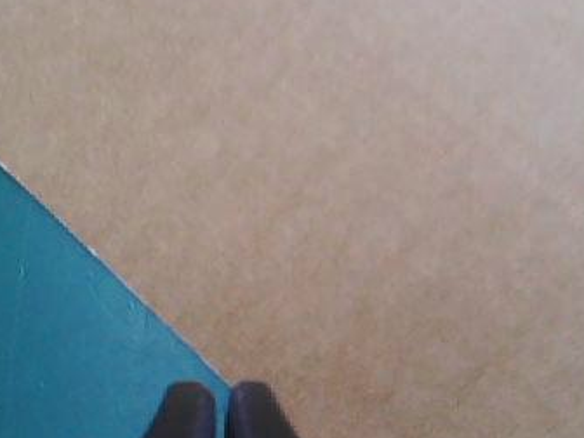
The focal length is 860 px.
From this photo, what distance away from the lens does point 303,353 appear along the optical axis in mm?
243

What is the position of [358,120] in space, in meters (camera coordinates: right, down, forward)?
(0.019, -0.028, 0.249)

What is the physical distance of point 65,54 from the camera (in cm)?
25.6

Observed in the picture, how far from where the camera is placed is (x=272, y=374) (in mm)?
243

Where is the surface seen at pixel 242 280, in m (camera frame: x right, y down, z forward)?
(-0.014, 0.018, 0.246)

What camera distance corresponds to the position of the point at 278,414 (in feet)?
0.354

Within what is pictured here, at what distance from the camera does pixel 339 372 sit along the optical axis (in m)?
0.242

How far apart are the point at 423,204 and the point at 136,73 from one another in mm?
92

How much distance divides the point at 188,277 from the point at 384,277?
56 millimetres

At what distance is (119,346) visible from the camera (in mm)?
246

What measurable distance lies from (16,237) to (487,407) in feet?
0.468

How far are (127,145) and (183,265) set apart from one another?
4.0 centimetres

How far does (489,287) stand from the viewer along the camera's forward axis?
24.3cm

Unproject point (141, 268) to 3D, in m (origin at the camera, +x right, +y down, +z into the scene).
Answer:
(-0.044, 0.015, 0.248)

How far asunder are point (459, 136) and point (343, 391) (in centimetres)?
7.9

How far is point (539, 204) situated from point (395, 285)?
0.147 ft

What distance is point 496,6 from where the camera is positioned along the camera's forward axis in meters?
0.250

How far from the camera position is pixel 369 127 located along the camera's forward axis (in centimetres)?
24.9
